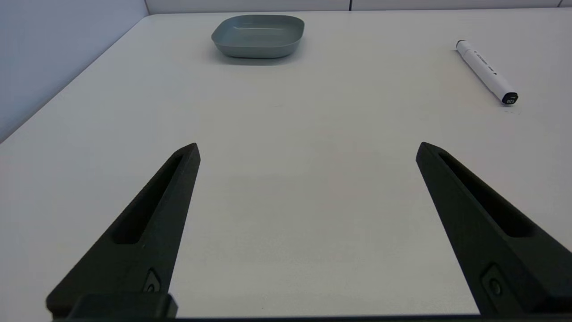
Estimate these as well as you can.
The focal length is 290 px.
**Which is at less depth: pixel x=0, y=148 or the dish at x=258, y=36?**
Pixel x=0, y=148.

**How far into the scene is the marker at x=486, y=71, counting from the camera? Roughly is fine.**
Roughly 35 centimeters.

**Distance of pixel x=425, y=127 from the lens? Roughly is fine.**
Roughly 29 centimeters.

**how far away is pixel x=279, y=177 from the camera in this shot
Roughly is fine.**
Roughly 25 centimeters.

